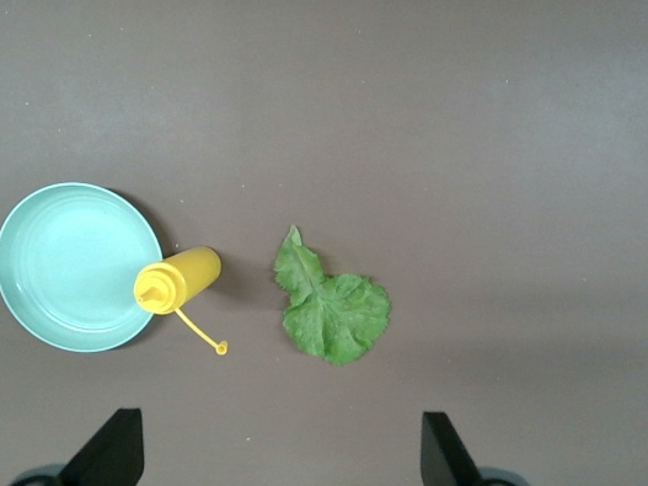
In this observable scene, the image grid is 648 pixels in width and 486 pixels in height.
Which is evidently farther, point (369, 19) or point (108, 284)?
point (108, 284)

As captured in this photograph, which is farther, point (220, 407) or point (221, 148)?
point (220, 407)

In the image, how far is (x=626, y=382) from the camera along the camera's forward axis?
0.568m

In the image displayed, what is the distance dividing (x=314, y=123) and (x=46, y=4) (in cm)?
33.0

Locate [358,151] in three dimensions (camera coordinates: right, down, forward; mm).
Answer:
(39, -103, 542)

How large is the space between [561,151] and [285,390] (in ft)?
1.394

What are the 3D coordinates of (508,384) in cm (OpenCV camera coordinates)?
(22.2, 17.1, 57.2)

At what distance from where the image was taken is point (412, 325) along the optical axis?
0.566 metres

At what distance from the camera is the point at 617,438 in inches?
22.71

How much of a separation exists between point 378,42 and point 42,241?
45.1 centimetres

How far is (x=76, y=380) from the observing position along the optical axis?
0.586 metres

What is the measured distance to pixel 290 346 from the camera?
1.882ft

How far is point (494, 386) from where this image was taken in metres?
0.573

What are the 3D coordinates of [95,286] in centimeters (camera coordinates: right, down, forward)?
(-27.3, 5.1, 56.2)

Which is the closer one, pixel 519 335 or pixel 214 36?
pixel 214 36

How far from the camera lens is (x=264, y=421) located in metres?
0.586

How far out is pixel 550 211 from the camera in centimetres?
54.5

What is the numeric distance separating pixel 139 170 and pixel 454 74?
0.373m

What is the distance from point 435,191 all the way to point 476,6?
20.3 centimetres

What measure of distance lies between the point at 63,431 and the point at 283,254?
1.204 feet

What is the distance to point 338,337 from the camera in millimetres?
560
